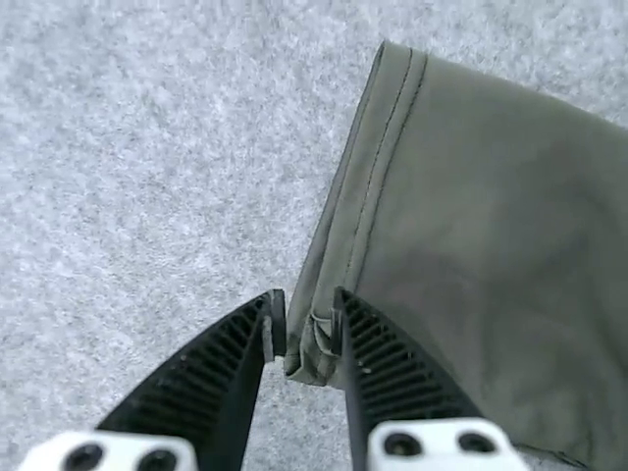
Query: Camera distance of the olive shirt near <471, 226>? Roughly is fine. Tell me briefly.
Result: 194 mm or so.
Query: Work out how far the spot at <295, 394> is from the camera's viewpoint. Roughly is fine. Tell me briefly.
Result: Somewhere near 215 mm.
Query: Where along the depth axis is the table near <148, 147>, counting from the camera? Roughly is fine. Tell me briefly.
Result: Looks like 194 mm.
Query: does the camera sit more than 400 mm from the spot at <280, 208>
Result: no
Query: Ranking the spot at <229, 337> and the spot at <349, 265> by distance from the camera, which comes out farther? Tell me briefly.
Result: The more distant is the spot at <349, 265>.
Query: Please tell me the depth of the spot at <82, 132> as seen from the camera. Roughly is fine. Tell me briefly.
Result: Somewhere near 193 mm.
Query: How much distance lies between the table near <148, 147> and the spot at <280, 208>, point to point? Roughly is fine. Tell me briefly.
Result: Roughly 63 mm.
